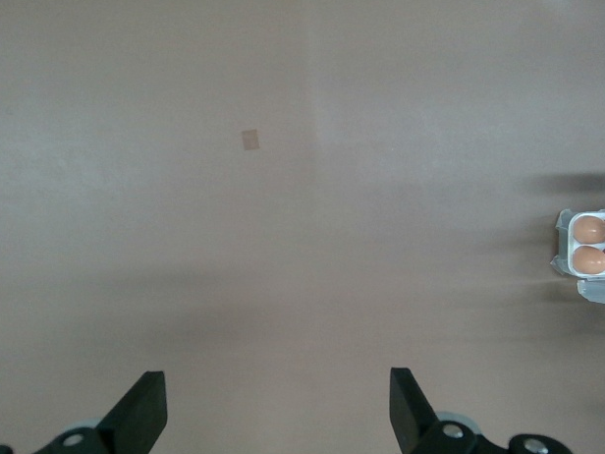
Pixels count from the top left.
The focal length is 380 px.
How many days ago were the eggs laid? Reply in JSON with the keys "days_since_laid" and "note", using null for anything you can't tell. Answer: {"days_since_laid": null, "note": "I can't tell from the photo when the eggs were laid."}
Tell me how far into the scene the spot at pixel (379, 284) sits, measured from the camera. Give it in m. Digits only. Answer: 0.601
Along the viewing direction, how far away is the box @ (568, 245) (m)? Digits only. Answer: 0.572
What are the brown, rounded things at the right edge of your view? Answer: Eggs in a carton
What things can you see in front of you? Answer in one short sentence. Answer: I can see brown eggs in a pale carton, a small tan square on a plain, light surface, and my two black gripper fingers.
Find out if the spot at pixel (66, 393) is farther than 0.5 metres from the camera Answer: yes
